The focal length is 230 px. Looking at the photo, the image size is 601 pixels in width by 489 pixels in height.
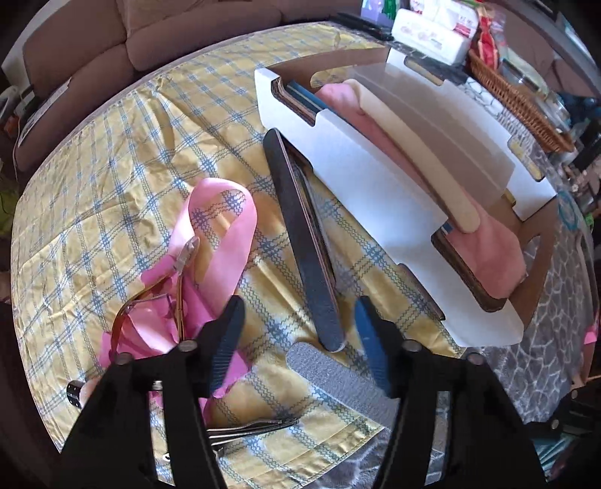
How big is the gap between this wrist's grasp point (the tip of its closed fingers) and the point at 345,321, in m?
0.031

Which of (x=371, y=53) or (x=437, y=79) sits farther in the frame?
(x=437, y=79)

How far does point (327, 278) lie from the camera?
0.132 metres

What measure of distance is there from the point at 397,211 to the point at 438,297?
0.193ft

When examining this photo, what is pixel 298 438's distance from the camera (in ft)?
0.333

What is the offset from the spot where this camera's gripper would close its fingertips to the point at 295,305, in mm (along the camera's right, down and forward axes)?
(-2, 3, 4)

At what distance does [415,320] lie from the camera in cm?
13.0

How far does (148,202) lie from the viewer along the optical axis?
16.1 cm

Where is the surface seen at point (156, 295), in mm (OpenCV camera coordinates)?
(-90, 34, 125)

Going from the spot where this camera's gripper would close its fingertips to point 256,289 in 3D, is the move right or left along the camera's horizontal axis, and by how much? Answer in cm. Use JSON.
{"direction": "left", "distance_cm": 2.5}

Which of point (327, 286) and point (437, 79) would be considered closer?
point (327, 286)

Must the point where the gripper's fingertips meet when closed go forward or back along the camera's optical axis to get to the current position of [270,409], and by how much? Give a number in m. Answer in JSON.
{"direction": "back", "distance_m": 0.020}

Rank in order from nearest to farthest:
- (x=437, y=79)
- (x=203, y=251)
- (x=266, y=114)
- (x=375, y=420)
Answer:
(x=375, y=420) → (x=203, y=251) → (x=266, y=114) → (x=437, y=79)

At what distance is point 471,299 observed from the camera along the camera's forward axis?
0.300 feet

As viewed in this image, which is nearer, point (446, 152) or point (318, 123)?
point (318, 123)

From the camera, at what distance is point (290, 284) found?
13.9cm

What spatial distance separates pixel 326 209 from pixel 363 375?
0.369 feet

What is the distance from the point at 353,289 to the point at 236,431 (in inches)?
4.49

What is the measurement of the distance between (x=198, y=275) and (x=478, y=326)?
0.559 feet

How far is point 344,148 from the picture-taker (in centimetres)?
11.7

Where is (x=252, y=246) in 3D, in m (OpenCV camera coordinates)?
(-0.030, 0.003, 0.148)

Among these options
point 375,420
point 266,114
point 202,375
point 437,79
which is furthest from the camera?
point 437,79

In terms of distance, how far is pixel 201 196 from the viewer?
0.492ft

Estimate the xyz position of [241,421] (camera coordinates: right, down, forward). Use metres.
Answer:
(-0.034, 0.108, 0.106)

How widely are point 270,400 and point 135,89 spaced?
1.450ft

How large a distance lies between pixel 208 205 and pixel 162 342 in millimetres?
99

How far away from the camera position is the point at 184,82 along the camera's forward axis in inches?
9.12
